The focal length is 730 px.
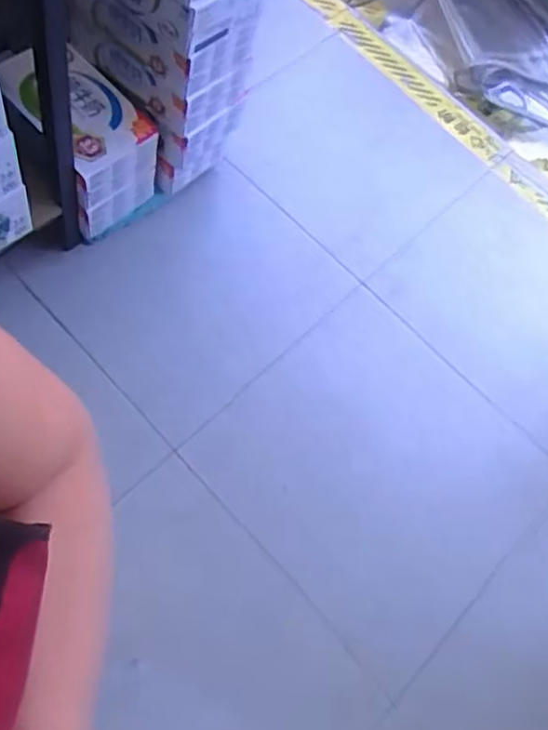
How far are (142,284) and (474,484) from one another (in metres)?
0.889

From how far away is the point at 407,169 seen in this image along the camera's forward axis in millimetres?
1996

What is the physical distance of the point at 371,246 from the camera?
187.5 cm

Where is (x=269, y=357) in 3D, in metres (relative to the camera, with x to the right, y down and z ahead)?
(-0.012, -0.022, 1.728)

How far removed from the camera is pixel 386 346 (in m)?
1.769

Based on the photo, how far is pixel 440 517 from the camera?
5.329 ft

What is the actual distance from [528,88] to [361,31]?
56.3cm

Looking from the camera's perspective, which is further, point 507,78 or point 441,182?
point 507,78

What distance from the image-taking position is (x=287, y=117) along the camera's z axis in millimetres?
1969

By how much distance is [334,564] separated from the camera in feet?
5.055

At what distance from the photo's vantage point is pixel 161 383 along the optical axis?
1675 mm

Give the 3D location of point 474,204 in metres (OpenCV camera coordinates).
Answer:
(0.526, -0.427, 1.924)

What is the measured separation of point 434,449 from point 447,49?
4.632 ft

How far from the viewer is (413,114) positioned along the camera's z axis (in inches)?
80.87

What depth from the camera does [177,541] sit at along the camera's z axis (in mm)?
1502

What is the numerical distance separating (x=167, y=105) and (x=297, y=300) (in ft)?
1.868

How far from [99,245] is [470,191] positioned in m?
0.992

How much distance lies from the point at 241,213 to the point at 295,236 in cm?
15.3

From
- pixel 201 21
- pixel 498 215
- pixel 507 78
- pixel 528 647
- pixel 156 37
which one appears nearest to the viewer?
pixel 201 21

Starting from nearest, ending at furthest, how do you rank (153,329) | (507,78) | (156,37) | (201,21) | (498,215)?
(201,21)
(156,37)
(153,329)
(498,215)
(507,78)

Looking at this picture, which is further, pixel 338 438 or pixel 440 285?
pixel 440 285

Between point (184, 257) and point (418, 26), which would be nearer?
point (184, 257)

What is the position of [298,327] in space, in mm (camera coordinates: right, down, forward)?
(57, -94, 1773)
